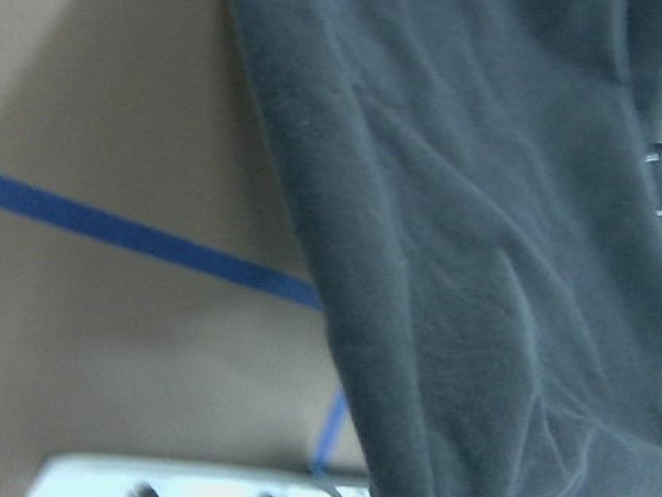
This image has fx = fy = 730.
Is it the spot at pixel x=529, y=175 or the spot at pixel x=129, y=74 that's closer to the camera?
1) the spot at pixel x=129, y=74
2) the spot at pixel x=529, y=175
1
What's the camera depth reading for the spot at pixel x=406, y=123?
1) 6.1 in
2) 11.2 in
2
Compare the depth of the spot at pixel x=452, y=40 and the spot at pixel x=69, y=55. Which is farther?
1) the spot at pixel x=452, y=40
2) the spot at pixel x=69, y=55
1
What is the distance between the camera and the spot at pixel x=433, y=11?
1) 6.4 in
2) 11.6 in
2
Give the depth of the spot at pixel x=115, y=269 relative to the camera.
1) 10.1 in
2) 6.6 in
1
